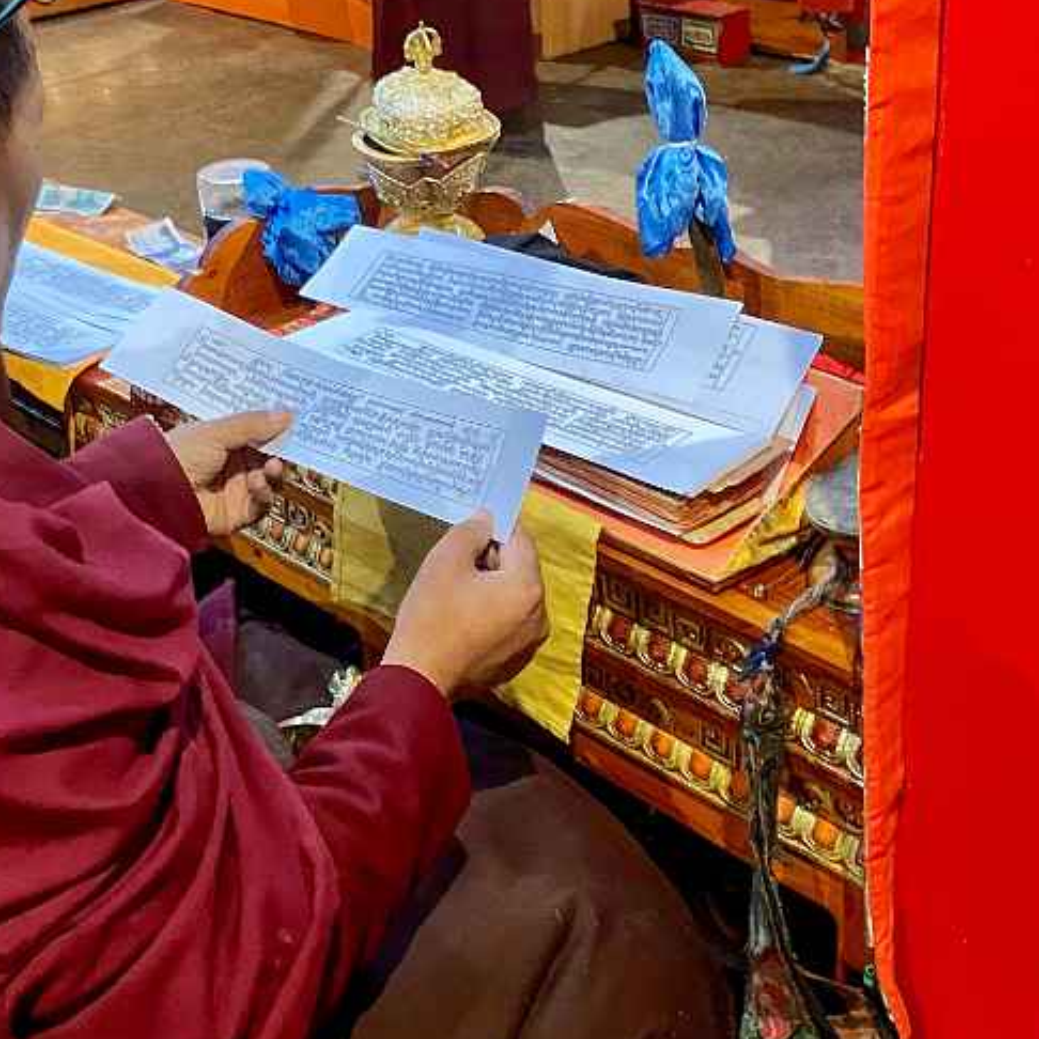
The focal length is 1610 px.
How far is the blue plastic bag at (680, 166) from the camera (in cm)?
147.9
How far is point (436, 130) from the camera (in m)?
1.721
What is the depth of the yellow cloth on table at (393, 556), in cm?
134.2
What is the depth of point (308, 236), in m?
1.769
